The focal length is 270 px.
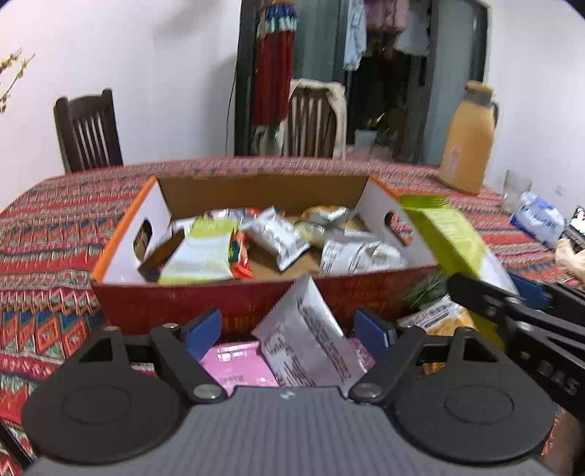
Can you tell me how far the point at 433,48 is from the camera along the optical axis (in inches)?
68.54

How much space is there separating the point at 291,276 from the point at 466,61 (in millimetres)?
2928

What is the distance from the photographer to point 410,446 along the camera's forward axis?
0.039 m

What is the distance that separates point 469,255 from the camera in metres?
0.148

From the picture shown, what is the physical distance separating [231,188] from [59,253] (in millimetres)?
279

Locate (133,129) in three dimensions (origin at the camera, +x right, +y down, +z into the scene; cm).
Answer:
(-88.2, -65.3, 127.2)

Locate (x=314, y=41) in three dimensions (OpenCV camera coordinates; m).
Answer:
(0.194, -1.539, 1.664)

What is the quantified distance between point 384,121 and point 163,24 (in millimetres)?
3312

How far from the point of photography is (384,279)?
0.688 ft

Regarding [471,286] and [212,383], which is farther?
[471,286]

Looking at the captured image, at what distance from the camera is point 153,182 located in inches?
13.12

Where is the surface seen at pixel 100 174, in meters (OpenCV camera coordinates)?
(-0.480, -0.176, 0.559)

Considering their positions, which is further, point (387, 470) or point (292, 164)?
point (292, 164)

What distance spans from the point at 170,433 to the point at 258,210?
37.3cm

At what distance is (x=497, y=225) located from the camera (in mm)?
480

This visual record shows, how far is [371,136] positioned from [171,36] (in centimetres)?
301.2

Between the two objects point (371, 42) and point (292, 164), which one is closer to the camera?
point (292, 164)

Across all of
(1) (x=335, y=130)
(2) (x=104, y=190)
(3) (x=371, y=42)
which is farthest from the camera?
(3) (x=371, y=42)

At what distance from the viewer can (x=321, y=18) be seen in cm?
155.7

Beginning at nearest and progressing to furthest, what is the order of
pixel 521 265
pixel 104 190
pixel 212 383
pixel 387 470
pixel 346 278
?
1. pixel 387 470
2. pixel 212 383
3. pixel 346 278
4. pixel 521 265
5. pixel 104 190

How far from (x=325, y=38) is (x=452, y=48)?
127.4 cm

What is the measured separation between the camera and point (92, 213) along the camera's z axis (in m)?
0.389

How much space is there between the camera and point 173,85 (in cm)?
150.4
